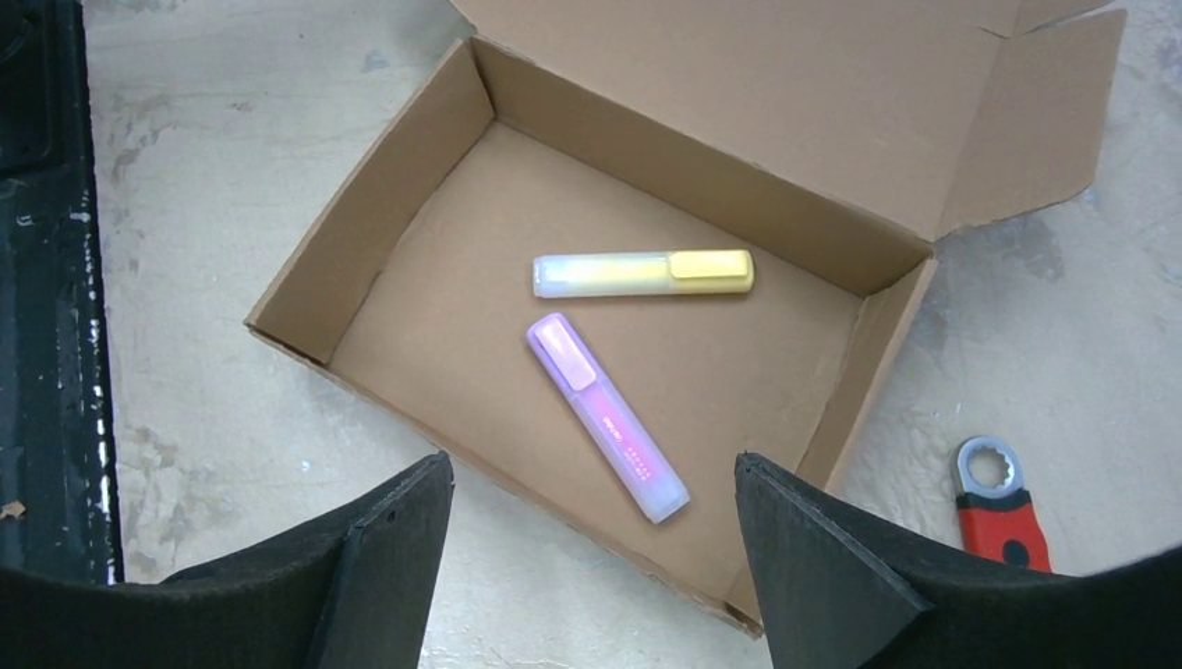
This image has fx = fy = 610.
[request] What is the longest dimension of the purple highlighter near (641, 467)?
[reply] Approx. 4.5 in.
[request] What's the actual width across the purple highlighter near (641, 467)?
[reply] Approx. 0.9 in.
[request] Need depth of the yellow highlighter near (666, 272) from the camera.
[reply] Approx. 12.6 in.
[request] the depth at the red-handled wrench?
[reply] Approx. 11.2 in.
